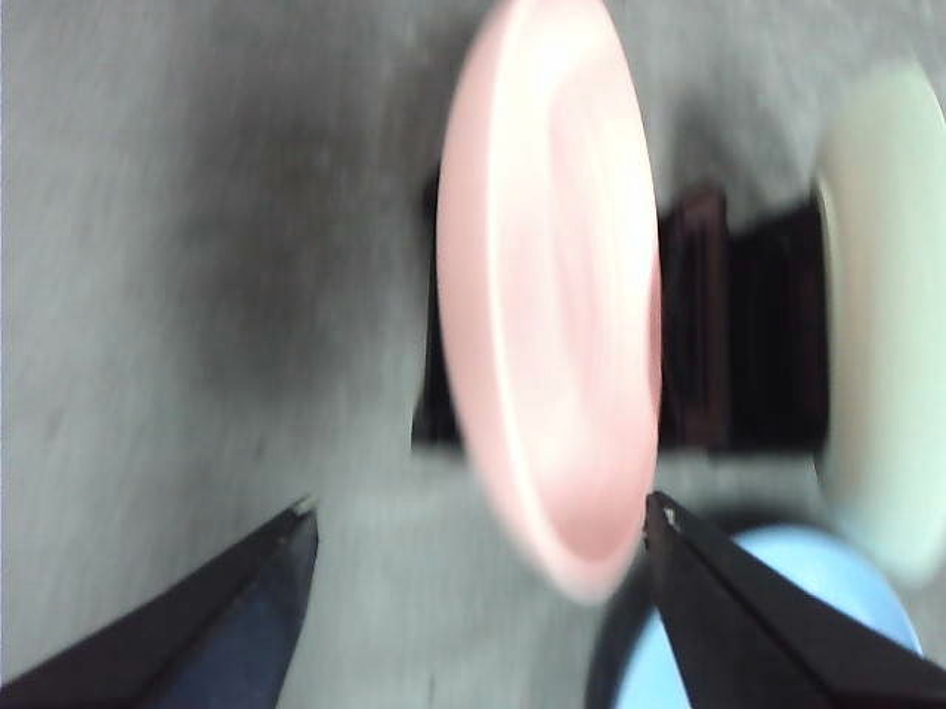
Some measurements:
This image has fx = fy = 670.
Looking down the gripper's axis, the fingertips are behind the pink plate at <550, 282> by 146 mm.
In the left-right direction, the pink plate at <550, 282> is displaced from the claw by 25 mm to the right.
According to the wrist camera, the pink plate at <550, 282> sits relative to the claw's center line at 7 mm up.
